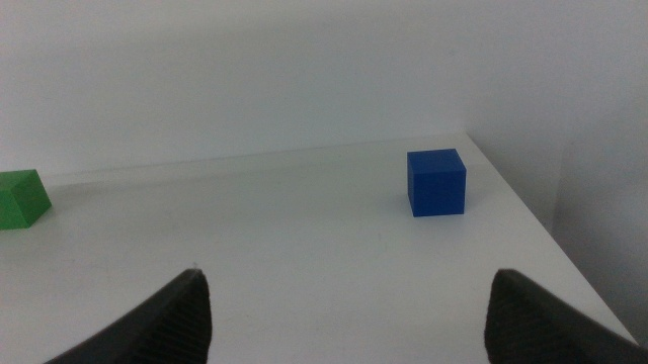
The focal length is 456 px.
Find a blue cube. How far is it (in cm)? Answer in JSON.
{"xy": [435, 182], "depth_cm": 44.3}
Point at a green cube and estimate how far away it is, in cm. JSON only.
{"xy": [22, 197], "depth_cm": 52.5}
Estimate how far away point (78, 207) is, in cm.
56.4
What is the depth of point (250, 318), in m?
0.362
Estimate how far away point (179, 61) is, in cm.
58.4
